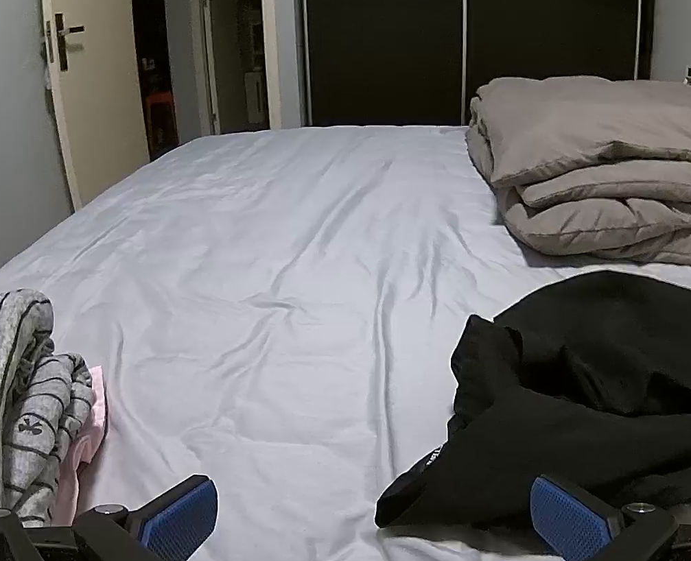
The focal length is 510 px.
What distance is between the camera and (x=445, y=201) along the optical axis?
89.7 centimetres

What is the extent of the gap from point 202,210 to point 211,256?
23.2 cm

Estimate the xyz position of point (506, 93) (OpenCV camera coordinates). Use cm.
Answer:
(36.9, -45.4, 111.7)

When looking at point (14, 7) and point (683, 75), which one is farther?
point (683, 75)

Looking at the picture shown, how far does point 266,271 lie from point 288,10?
81.45 inches

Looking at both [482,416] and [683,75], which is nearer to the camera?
[482,416]

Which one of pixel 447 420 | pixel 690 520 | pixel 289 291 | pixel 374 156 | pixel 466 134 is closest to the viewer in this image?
pixel 690 520

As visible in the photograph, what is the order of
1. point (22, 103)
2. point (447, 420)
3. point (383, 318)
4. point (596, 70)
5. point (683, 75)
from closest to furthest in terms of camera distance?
point (447, 420)
point (383, 318)
point (22, 103)
point (683, 75)
point (596, 70)

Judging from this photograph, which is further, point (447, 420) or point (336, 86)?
point (336, 86)

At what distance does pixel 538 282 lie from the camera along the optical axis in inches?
24.48

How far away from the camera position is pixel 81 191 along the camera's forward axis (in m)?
2.014

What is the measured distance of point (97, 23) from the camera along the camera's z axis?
1.963m

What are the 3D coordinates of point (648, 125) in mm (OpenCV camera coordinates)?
(501, -282, 732)

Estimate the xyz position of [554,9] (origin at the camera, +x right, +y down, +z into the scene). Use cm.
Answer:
(98.5, -137.7, 212.2)

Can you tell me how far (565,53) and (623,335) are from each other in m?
2.387

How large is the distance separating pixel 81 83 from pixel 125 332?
190.8 cm

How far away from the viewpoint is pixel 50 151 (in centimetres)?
185.2

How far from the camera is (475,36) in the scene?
2256mm

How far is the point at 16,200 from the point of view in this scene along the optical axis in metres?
1.667

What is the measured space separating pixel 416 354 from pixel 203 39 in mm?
3607

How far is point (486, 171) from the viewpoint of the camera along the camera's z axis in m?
1.014

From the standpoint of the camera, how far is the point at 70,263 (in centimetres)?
76.2

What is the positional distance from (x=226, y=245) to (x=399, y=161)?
0.553 metres
